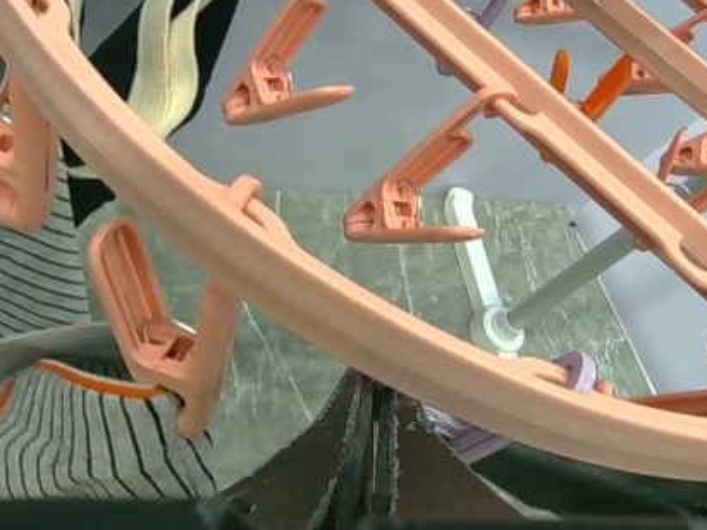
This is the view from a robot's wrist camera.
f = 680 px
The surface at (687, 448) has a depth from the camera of 11.7 centimeters.
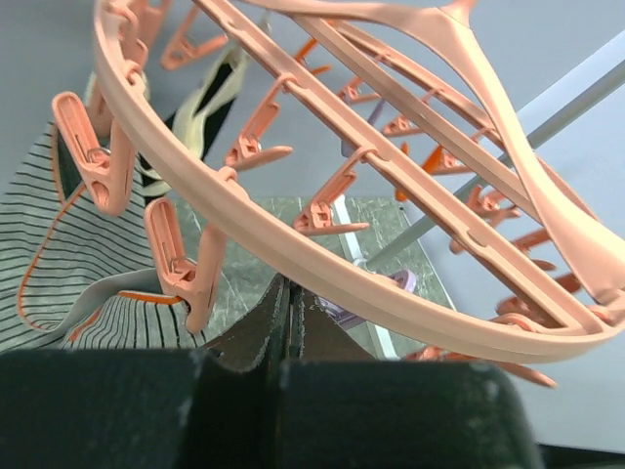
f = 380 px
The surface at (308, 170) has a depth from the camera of 71.9 centimeters.
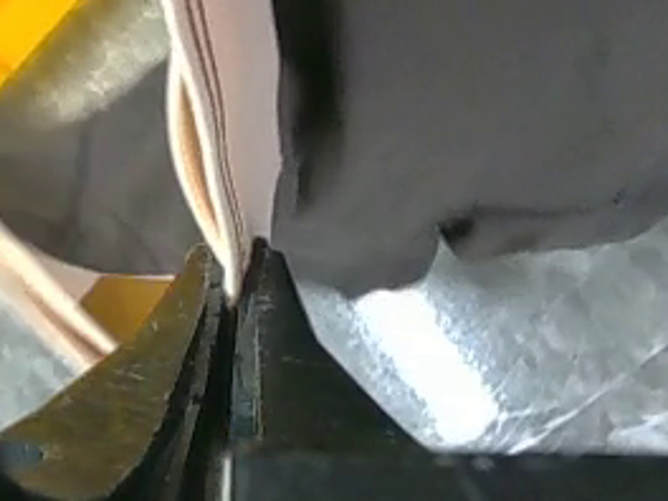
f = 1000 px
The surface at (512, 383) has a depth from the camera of 36.5 centimeters.
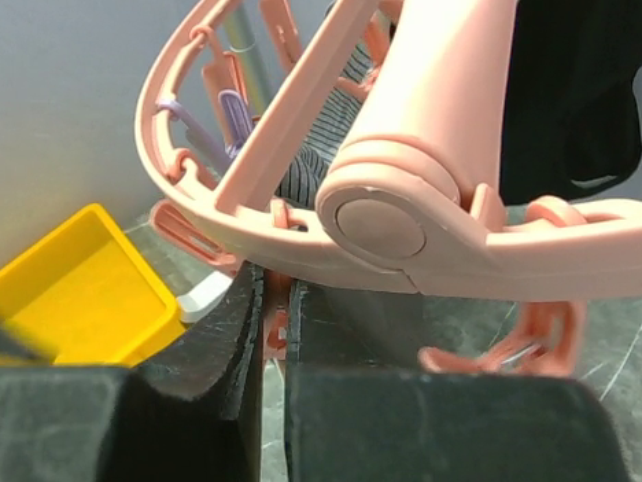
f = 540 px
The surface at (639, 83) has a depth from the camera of 39.6 centimeters.
